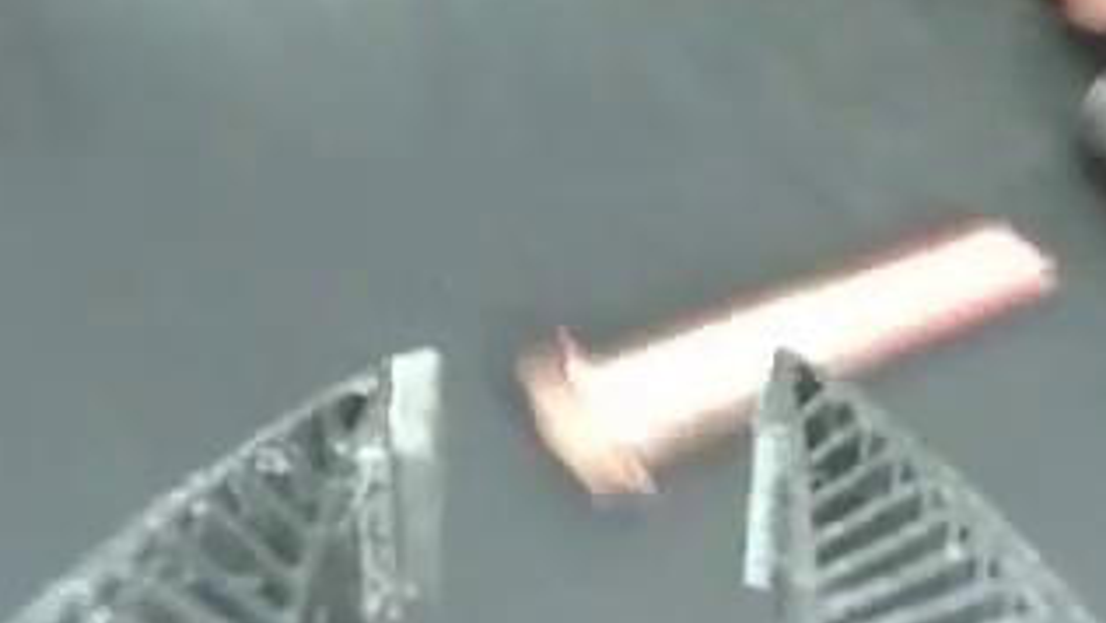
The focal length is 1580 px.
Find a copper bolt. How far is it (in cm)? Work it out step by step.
Position in the image: (617, 414)
Opposite edges: (541, 430), (1039, 300)
Size in pixels = sqrt((1039 - 541)^2 + (430 - 300)^2) = 515 px
Physical size ≈ 7.3 cm
Distance = focal length * physical size / size in pixels = 1580 * 7.3 / 515 = 22.4 cm
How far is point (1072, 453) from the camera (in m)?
0.231
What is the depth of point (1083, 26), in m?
0.215
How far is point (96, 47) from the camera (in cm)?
21.6
